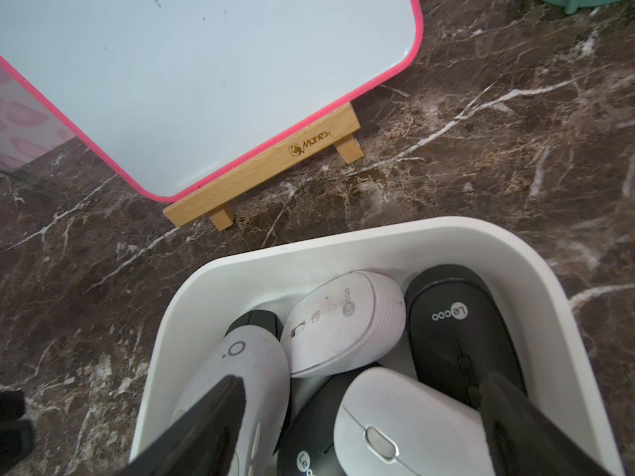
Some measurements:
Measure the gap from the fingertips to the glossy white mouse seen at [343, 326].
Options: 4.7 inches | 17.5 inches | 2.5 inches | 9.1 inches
2.5 inches

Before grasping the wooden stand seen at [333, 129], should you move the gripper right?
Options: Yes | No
No

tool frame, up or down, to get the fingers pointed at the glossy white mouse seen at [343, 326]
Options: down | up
down

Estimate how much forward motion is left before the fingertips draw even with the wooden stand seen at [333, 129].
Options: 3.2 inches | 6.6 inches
6.6 inches

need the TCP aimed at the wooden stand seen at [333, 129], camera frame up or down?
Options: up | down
up

